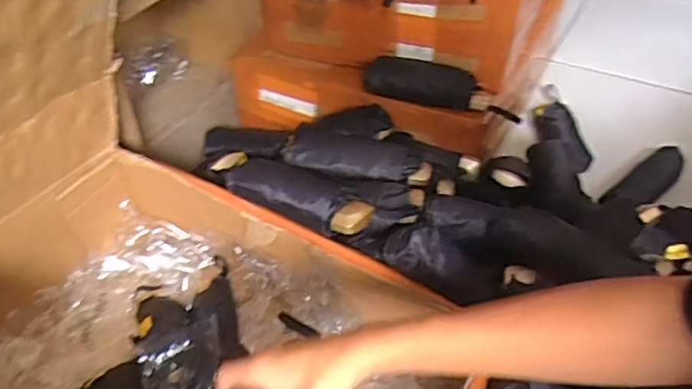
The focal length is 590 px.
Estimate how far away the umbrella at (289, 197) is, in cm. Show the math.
Edge pixels: (235, 166), (365, 227)
True size ≈ 16.2 cm
Apparent size = √((365 − 235)² + (227 − 166)²) = 144 px
Depth = focal length × true size / apparent size = 590 × 16.2 / 144 = 66.4 cm
